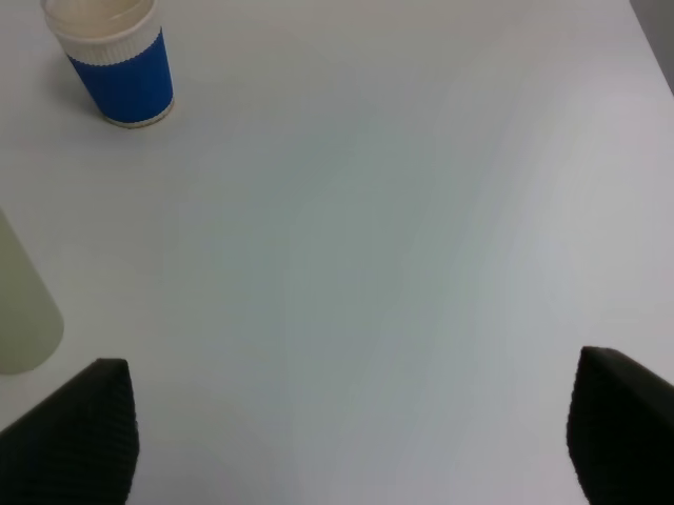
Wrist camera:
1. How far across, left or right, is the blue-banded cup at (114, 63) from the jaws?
15.1 centimeters left
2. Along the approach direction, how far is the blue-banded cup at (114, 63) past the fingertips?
approximately 34.6 centimeters
